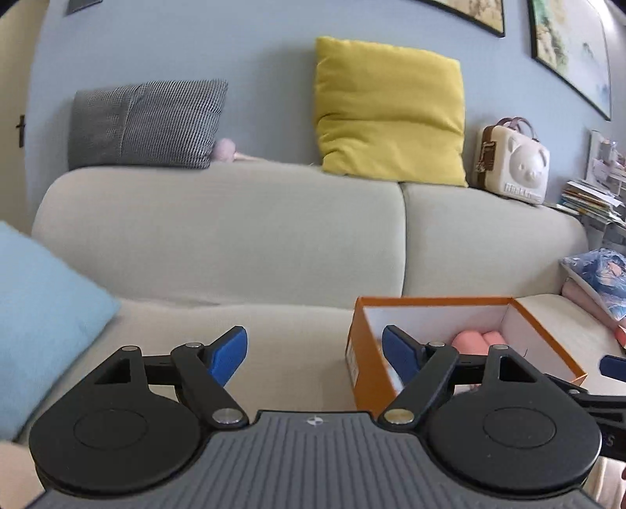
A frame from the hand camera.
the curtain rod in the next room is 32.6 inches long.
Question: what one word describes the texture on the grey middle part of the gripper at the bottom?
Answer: ribbed

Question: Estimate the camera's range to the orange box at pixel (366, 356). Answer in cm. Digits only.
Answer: 28.2

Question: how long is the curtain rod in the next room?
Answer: 32.6 inches

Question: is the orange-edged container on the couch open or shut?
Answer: it's open

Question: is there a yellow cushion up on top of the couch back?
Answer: yes, there is

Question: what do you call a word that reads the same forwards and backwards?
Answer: a palindrome

